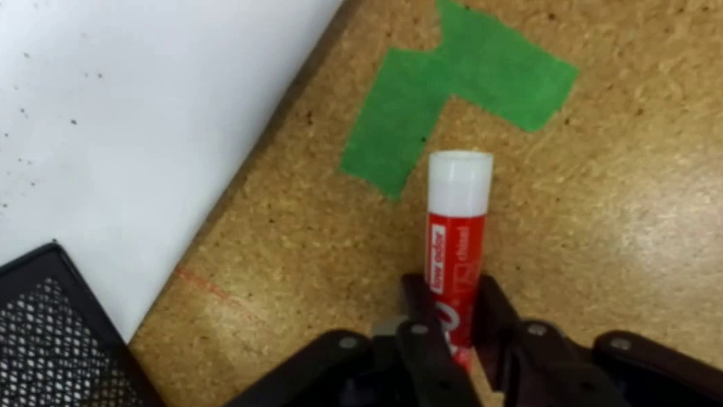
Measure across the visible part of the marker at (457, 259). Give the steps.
True size ≈ 1.6 cm
Opposite edges: (426, 257), (480, 261)
Size in pixels = √((480 − 426)² + (261 − 257)²) = 54 px
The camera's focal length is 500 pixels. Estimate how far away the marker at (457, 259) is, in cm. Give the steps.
Depth = focal length × true size ÷ size in pixels = 500 × 1.6 ÷ 54 = 14.8 cm
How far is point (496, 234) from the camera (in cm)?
16.0
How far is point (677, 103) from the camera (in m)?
0.145
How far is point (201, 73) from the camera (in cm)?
14.5
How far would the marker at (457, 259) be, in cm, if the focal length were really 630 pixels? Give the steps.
Depth = focal length × true size ÷ size in pixels = 630 × 1.6 ÷ 54 = 18.7 cm
